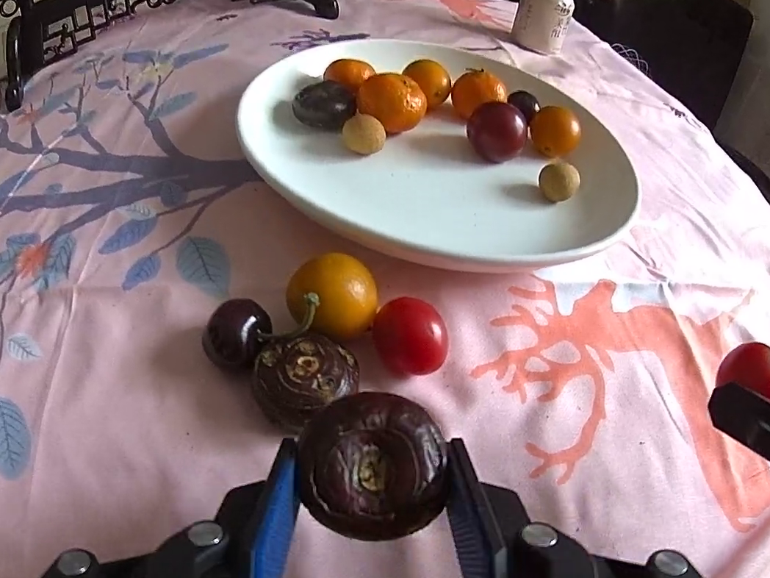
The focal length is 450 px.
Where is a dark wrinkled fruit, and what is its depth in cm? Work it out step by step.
Position in the image: (372, 457)
Edges: (298, 466), (446, 466)
Span in pixels = 446 - 298 = 148 px
Real span ≈ 3.7 cm
Depth = focal length * real span / span in pixels = 450 * 3.7 / 148 = 11.2 cm
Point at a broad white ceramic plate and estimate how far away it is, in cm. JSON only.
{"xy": [425, 201], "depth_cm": 24.1}
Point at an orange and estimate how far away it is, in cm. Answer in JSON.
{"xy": [392, 98], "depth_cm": 24.8}
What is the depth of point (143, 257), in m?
0.21
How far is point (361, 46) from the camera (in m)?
0.30
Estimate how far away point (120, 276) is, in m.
0.20
